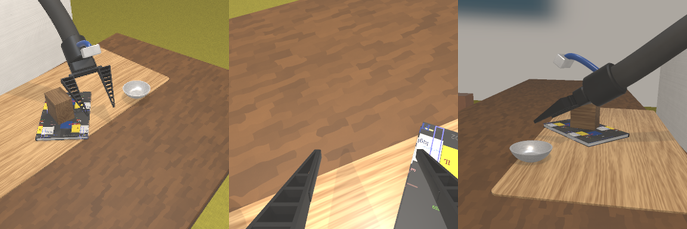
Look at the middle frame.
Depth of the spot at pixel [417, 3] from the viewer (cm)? The spot at pixel [417, 3] sits about 32.7 centimeters away.
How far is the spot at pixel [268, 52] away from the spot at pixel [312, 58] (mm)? Around 67 millimeters, point to point.
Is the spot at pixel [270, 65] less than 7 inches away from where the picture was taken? no
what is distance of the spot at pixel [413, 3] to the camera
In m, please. Roughly 0.328 meters from the viewpoint.
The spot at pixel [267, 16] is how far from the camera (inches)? The spot at pixel [267, 16] sits about 13.1 inches away.
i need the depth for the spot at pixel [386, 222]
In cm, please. 14.9 centimeters.
